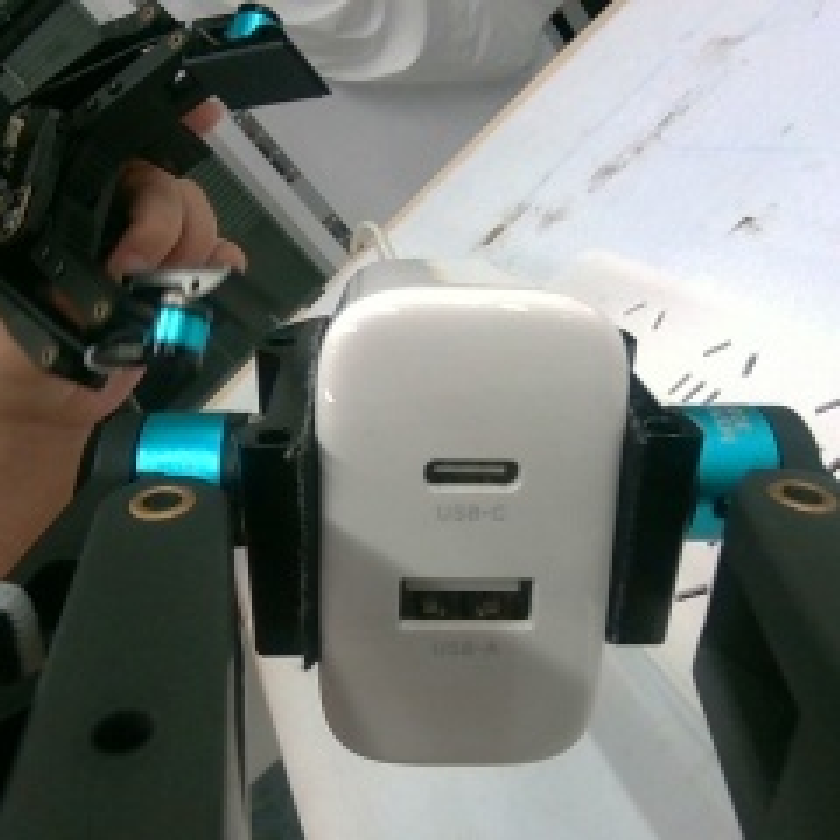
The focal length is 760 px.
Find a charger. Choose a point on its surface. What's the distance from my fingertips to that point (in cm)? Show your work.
Where the fingertips would meet: at (437, 463), depth ≈ 11.2 cm
Charger: at (474, 376), depth ≈ 8.3 cm
Ahead = object depth - fingertip depth = 8.3 - 11.2 = -2.9 cm
Right of the fingertips ≈ 0.2 cm
Down from the fingertips ≈ -1.1 cm
Straight-line distance = √(ahead² + right² + down²) = √((-2.9)² + 0.2² + (-1.1)²) = 3.1 cm
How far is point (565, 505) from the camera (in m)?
0.086
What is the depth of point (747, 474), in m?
0.078
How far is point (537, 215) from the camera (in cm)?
41.8
